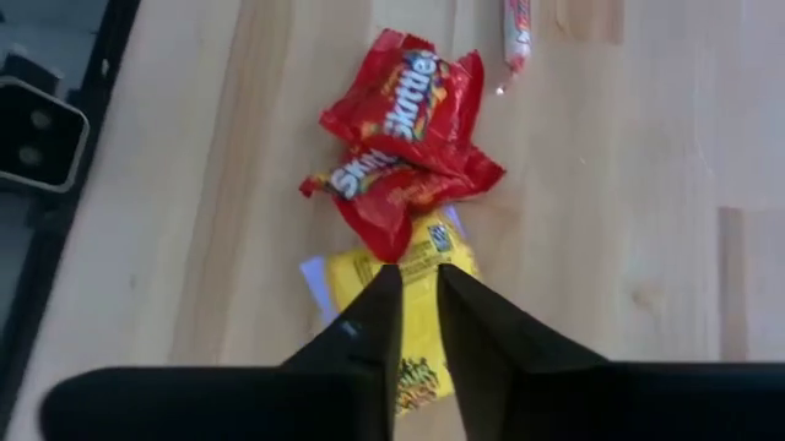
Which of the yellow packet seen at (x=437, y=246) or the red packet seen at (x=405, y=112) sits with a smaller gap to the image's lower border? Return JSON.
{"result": "the yellow packet"}
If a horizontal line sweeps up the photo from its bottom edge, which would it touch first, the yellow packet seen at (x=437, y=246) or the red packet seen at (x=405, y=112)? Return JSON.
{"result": "the yellow packet"}
